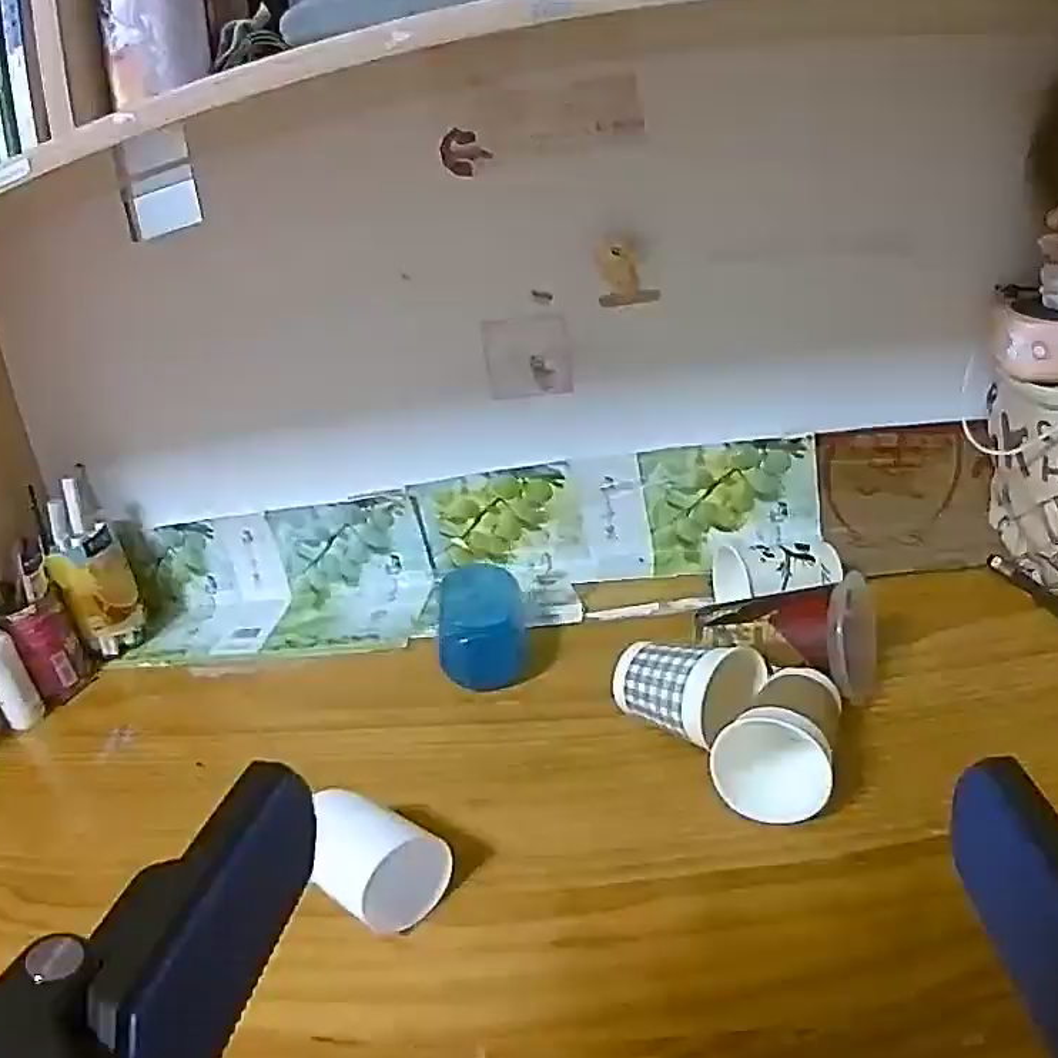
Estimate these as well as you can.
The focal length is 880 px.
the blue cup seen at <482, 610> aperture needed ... 0.067 metres
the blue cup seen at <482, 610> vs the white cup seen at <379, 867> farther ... The blue cup
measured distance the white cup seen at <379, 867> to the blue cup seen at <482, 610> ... 0.261 metres
